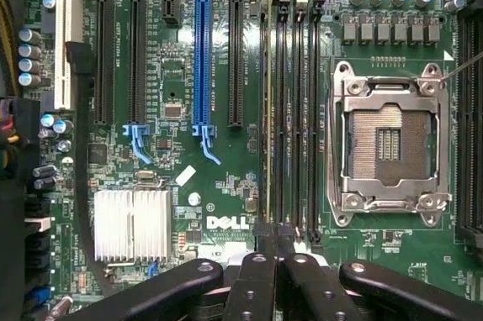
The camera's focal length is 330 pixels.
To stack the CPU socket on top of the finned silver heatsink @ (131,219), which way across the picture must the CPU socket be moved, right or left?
Left
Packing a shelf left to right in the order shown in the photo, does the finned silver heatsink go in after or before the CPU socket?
Before
